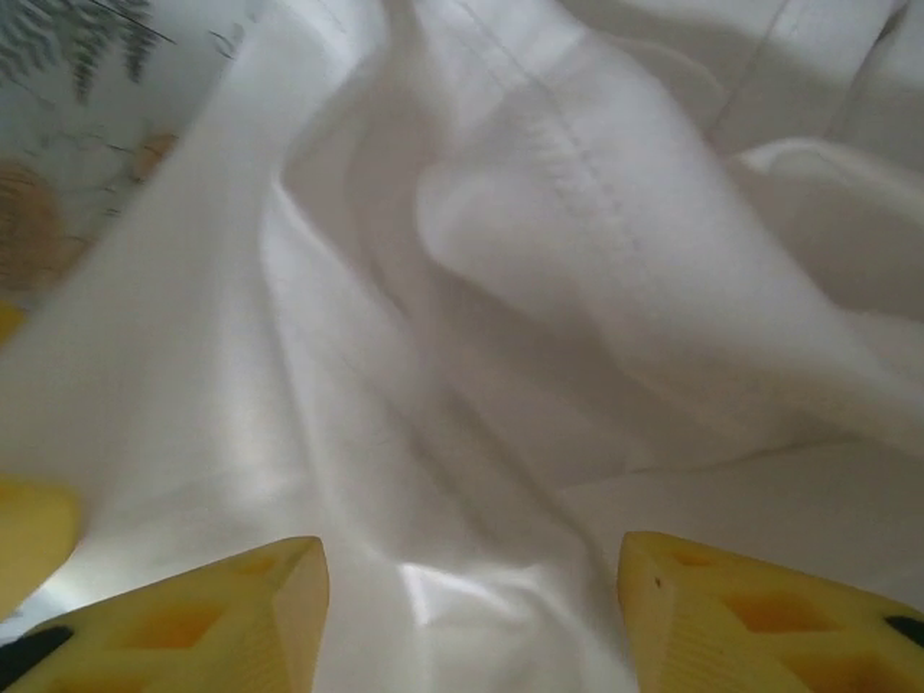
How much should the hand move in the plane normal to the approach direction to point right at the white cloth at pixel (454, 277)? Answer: Left by 0.4 cm and up by 2.9 cm.
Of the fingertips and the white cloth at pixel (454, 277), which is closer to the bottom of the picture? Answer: The fingertips.
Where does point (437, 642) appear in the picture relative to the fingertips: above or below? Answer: Below.
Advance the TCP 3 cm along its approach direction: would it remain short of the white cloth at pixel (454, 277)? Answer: Yes.
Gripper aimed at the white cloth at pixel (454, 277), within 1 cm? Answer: No.
